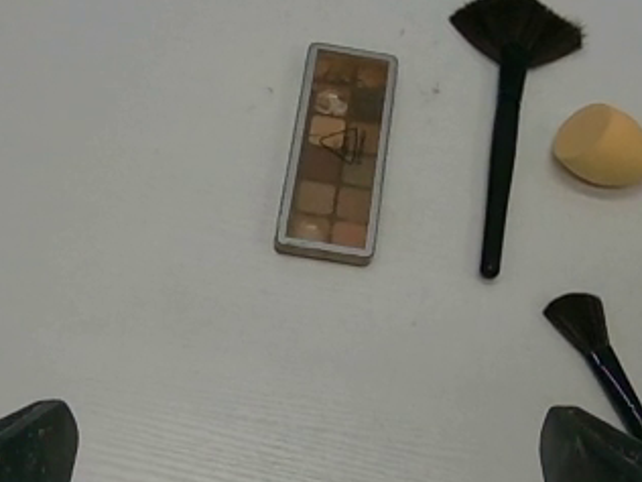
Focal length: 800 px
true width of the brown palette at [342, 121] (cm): 5
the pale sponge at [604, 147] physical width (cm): 5
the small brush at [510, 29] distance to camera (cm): 47
